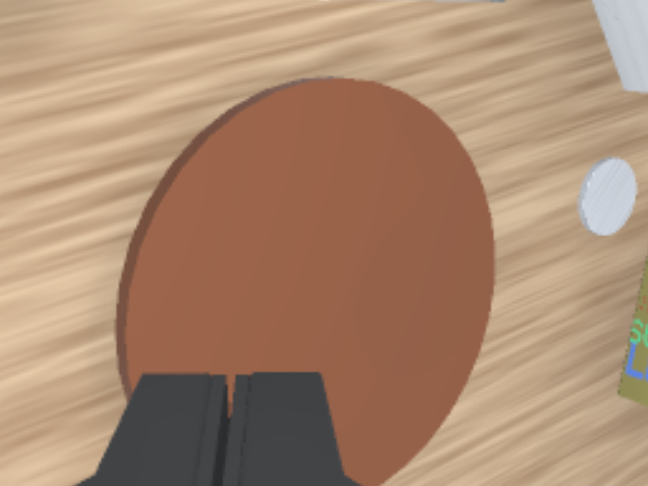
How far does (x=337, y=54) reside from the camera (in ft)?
0.654

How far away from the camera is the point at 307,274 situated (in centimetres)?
20.0

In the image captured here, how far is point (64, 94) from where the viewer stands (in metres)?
0.170

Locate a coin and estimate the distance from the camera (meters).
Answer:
(606,196), 0.248 meters

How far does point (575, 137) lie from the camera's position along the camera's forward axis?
0.241m

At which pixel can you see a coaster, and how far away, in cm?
[320,261], 20.1 cm
